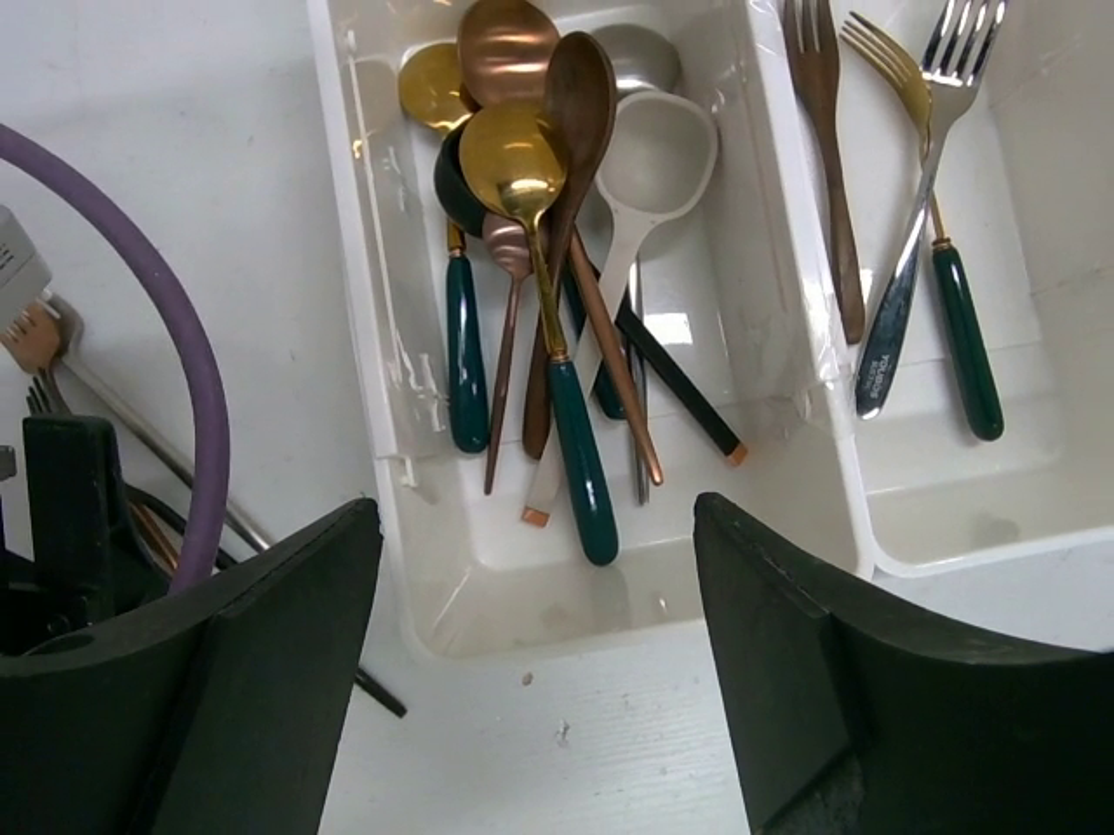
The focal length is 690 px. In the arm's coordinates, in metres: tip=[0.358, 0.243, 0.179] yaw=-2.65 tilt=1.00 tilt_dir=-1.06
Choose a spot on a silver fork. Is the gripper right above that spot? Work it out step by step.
Silver fork: at (952, 68)
Spot straight below the gripper: (557, 509)
Offset right in the image: about 0.175 m
Offset up in the image: about 0.189 m
Image right, in the arm's axes = (cos(yaw), sin(yaw)) = (cos(-2.65), sin(-2.65)) = (-0.882, -0.472)
Image up, in the arm's axes = (-sin(yaw), cos(yaw)) = (0.472, -0.882)
Move = offset right * image right + offset up * image up = 0.175 * (-0.882, -0.472) + 0.189 * (0.472, -0.882) = (-0.065, -0.249) m
New position = tip + move = (0.358, 0.243) + (-0.065, -0.249) = (0.293, -0.006) m
Length of the move = sqrt((-0.065)^2 + (-0.249)^2) = 0.257 m
Lined up (within 0.02 m)? 0.257 >= 0.02, so no
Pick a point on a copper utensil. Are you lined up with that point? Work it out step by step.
Copper utensil: at (509, 39)
Spot straight below the gripper: (557, 509)
Offset right in the image: about -0.017 m
Offset up in the image: about 0.191 m
Image right, in the arm's axes = (cos(yaw), sin(yaw)) = (cos(-2.65), sin(-2.65)) = (-0.882, -0.472)
Image up, in the arm's axes = (-sin(yaw), cos(yaw)) = (0.472, -0.882)
Move = offset right * image right + offset up * image up = -0.017 * (-0.882, -0.472) + 0.191 * (0.472, -0.882) = (0.105, -0.160) m
New position = tip + move = (0.358, 0.243) + (0.105, -0.160) = (0.463, 0.083) m
Length of the move = sqrt(0.105^2 + (-0.160)^2) = 0.191 m
Lined up (within 0.02 m)? 0.191 >= 0.02, so no
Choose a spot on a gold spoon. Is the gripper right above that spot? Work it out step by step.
Gold spoon: at (512, 155)
Spot straight below the gripper: (557, 509)
Offset right in the image: about -0.014 m
Offset up in the image: about 0.135 m
Image right, in the arm's axes = (cos(yaw), sin(yaw)) = (cos(-2.65), sin(-2.65)) = (-0.882, -0.472)
Image up, in the arm's axes = (-sin(yaw), cos(yaw)) = (0.472, -0.882)
Move = offset right * image right + offset up * image up = -0.014 * (-0.882, -0.472) + 0.135 * (0.472, -0.882) = (0.076, -0.112) m
New position = tip + move = (0.358, 0.243) + (0.076, -0.112) = (0.434, 0.131) m
Length of the move = sqrt(0.076^2 + (-0.112)^2) = 0.135 m
Lined up (within 0.02 m)? 0.135 >= 0.02, so no
